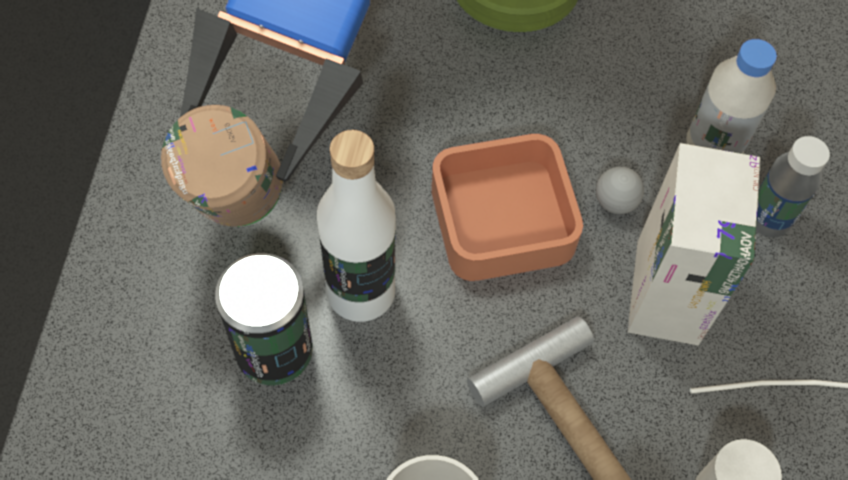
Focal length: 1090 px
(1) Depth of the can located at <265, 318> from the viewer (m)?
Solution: 0.807 m
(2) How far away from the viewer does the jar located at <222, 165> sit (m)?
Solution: 0.803 m
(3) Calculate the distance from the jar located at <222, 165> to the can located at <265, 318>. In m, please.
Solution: 0.117 m
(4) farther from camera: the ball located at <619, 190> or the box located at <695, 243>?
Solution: The ball
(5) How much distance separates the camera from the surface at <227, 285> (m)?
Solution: 0.819 m
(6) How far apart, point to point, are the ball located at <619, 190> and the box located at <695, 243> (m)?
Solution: 0.174 m
